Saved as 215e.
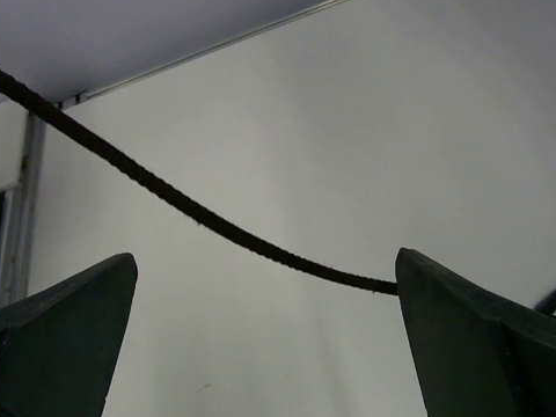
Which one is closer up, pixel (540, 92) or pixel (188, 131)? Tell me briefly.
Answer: That's pixel (540, 92).
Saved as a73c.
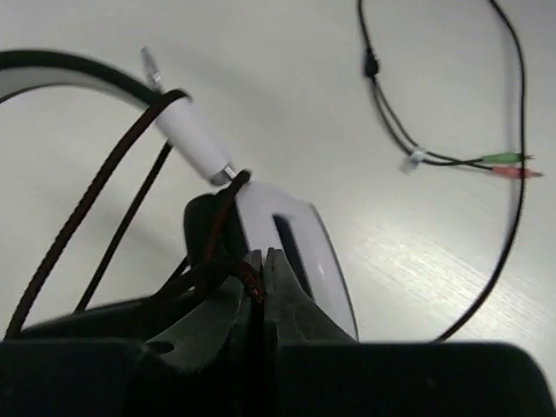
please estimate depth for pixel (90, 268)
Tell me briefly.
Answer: Looks like 0.385 metres.
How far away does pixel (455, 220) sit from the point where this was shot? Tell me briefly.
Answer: Pixel (455, 220) sits about 0.392 metres away.
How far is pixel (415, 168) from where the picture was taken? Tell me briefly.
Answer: It's 0.403 metres away.
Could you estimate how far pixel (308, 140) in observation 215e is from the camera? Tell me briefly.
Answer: Estimated at 0.496 metres.
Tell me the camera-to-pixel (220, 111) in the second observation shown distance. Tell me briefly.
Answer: It's 0.417 metres away.
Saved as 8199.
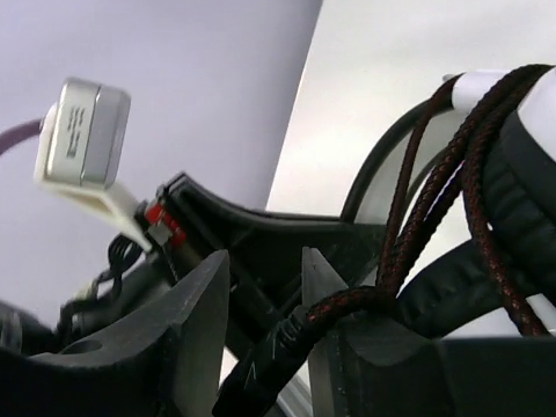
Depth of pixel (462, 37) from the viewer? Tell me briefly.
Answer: I'd say 0.392 metres.
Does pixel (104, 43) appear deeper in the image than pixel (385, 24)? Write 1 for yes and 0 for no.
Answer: 1
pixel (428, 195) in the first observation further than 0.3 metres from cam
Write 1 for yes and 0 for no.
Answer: 1
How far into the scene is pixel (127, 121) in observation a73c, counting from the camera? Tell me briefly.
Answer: Estimated at 0.416 metres.
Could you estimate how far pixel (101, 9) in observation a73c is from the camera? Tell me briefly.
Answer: That's 0.444 metres.
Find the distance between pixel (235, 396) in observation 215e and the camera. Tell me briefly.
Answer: Approximately 0.376 metres.
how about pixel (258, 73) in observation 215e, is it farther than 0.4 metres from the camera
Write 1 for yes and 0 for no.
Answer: 1
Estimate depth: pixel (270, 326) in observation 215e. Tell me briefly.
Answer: 0.399 metres or so.
